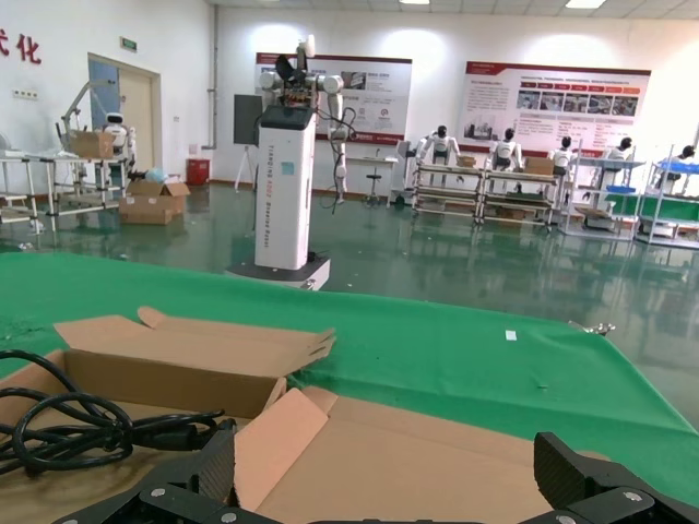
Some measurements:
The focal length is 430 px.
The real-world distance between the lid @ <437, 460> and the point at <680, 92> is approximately 24.0 feet.
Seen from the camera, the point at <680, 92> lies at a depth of 18.7 feet.
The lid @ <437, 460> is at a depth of 1.3 feet.
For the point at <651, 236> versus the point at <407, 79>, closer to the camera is the point at <651, 236>.
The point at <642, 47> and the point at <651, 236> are 8.6 feet apart.
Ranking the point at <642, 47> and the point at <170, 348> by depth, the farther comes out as the point at <642, 47>.
